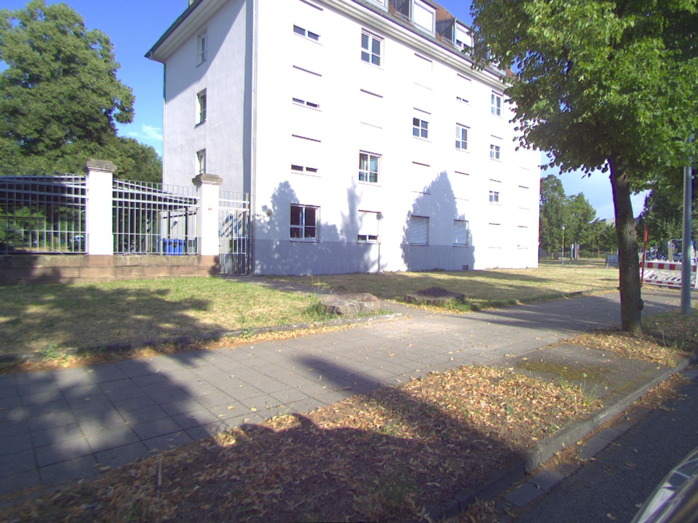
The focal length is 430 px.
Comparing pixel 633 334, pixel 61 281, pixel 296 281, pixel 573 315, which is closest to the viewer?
pixel 633 334

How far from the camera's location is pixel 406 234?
22.2m

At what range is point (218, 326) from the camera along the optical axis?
6901mm

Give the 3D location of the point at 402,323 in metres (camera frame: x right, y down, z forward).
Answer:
(0.96, 1.06, 7.77)

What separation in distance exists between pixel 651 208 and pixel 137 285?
6271cm

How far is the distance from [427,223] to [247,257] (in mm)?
10687

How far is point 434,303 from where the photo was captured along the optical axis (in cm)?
1044

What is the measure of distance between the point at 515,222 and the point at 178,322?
26662 mm

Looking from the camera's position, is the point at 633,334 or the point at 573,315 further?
the point at 573,315

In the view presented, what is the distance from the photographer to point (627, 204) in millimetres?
7333

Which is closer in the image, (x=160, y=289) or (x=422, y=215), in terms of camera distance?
(x=160, y=289)

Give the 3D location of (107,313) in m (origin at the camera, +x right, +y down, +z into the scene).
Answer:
(-4.34, 0.90, 7.68)

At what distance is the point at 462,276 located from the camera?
18.9 m

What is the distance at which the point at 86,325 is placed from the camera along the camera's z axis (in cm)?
663

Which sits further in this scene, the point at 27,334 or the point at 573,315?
the point at 573,315

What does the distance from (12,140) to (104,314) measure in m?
24.8

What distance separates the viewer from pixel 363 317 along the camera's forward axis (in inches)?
308

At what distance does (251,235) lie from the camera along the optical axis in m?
16.4

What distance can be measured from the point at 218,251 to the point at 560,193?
60.7 metres

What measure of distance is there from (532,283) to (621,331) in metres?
9.48

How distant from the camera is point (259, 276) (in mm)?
15935

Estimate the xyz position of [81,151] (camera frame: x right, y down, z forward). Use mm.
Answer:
(-16765, -6678, 26641)

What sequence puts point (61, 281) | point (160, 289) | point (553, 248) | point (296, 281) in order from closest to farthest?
point (160, 289) → point (61, 281) → point (296, 281) → point (553, 248)
